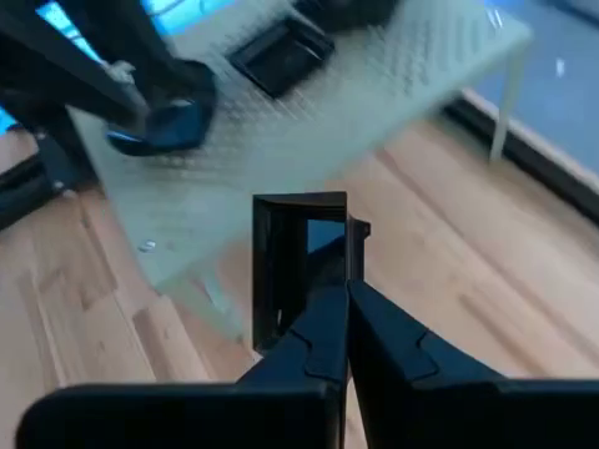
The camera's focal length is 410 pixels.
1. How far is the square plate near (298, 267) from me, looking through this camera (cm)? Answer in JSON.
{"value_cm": 14.4}
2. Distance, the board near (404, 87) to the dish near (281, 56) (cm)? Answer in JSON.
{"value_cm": 9.7}
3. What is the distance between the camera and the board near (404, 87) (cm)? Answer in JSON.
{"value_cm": 28.3}
